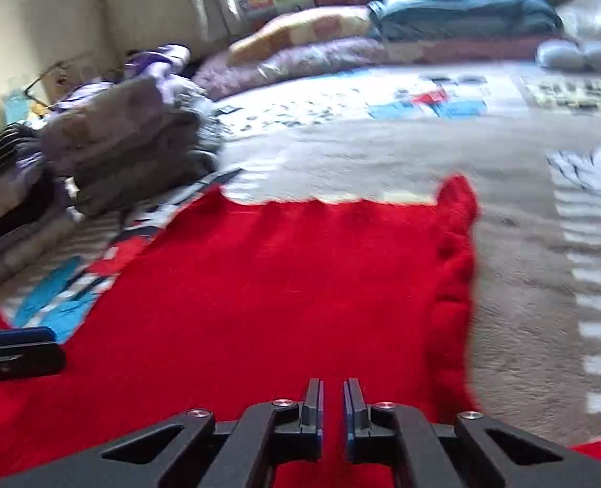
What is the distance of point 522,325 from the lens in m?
0.18

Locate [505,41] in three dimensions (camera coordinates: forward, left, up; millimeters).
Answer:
(911, -568, 610)

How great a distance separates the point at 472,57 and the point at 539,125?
2.242 ft

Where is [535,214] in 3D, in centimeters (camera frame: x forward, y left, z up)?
(25.9, -17.7, 2.7)

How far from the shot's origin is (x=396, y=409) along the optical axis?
0.09m

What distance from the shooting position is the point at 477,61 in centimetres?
92.6

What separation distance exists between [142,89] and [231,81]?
104.1cm

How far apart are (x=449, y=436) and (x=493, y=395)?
9.7 centimetres

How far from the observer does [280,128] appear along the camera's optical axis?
67.2 cm

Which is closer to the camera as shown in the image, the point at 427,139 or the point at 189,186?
the point at 427,139

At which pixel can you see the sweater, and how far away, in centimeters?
(256,298), 24.7 centimeters

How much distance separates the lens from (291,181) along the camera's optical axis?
42.9 centimetres

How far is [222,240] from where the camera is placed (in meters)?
0.33

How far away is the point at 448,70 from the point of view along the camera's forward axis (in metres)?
0.86

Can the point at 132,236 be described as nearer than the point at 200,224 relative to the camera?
No

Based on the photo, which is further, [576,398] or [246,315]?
[246,315]

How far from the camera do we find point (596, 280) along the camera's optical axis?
0.611 ft

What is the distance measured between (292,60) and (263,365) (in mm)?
1262
